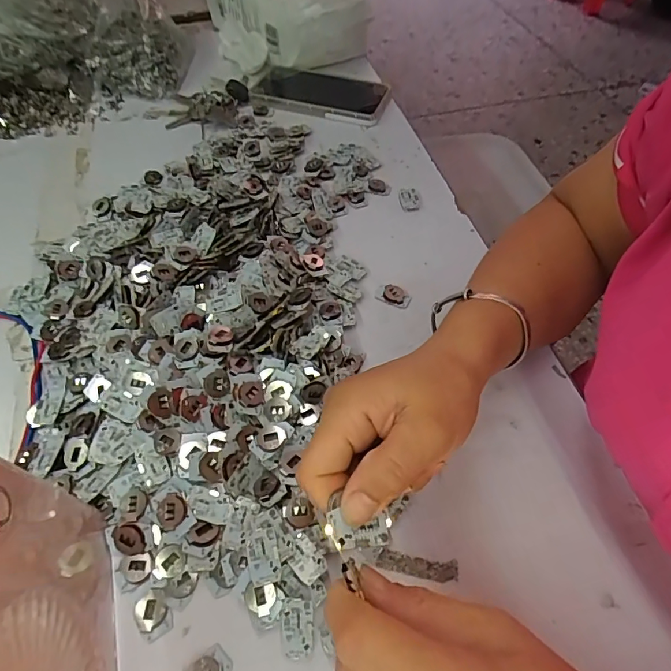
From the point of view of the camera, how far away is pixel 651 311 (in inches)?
9.26

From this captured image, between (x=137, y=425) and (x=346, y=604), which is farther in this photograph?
(x=137, y=425)

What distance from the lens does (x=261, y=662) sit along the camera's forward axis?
24.8 centimetres

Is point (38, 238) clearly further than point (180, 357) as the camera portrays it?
Yes

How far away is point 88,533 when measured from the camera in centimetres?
27.5

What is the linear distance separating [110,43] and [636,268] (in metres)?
0.64

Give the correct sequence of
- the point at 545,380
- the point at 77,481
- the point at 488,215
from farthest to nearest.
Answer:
the point at 488,215
the point at 545,380
the point at 77,481

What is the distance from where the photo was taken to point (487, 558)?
0.28m

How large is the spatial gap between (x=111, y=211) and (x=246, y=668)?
40.6 cm

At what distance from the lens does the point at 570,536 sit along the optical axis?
0.28 meters

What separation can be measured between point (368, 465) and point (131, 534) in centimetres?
16.3

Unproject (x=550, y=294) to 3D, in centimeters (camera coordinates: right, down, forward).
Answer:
(15.2, -2.9, 31.7)

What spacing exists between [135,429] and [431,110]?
1.92 m

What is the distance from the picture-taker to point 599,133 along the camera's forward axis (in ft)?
5.82

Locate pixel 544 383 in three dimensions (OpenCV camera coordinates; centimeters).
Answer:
(16.1, 3.7, 34.6)

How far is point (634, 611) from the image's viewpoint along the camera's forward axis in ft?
0.86

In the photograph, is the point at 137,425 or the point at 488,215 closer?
the point at 137,425

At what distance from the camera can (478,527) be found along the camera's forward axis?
0.29 meters

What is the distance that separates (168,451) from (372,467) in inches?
6.22

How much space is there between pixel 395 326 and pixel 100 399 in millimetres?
227

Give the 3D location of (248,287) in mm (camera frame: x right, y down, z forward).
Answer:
(-73, -40, 377)

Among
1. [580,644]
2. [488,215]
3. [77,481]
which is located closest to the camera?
[580,644]

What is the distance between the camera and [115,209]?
449 millimetres
